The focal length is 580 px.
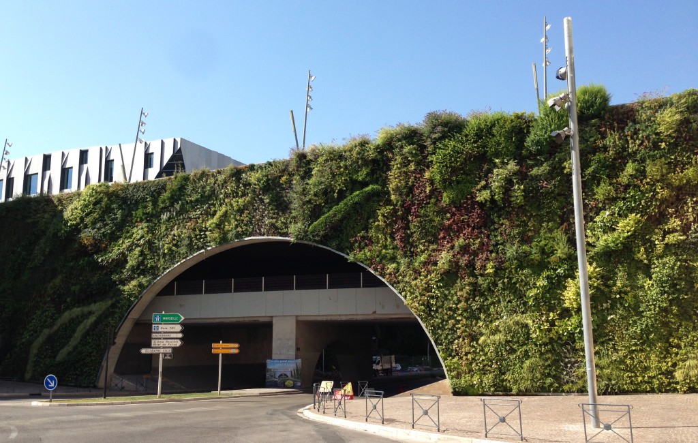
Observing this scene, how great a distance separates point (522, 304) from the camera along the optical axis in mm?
22703

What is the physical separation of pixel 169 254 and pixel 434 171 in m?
15.8

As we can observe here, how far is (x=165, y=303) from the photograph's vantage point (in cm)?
3481

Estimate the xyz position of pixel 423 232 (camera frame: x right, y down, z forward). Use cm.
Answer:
(324, 46, 2530)

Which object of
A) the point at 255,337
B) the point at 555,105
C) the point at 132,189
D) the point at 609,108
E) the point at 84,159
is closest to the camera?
the point at 555,105

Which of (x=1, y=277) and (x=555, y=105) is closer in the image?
(x=555, y=105)

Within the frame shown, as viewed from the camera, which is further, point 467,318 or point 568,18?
point 467,318

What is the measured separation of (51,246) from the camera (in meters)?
35.9

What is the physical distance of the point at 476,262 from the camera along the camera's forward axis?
23812 millimetres

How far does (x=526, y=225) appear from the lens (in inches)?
918

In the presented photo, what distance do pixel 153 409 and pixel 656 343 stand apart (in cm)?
1784

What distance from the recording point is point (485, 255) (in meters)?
23.8

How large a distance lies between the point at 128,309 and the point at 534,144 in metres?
23.4

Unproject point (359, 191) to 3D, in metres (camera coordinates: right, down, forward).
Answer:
(0.49, -1.37, 26.86)

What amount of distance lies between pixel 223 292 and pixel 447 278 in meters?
15.3

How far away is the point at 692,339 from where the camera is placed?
65.9 ft

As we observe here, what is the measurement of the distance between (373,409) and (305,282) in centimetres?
1527

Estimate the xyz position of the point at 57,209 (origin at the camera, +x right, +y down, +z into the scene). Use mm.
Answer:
(-18513, -758, 37062)

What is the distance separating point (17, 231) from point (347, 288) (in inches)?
900

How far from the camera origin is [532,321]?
22.3m

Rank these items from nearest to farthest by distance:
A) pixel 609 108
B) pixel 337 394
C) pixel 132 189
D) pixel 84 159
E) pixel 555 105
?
pixel 555 105
pixel 337 394
pixel 609 108
pixel 132 189
pixel 84 159

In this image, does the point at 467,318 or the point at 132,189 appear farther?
the point at 132,189

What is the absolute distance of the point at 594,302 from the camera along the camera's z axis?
21.6 metres
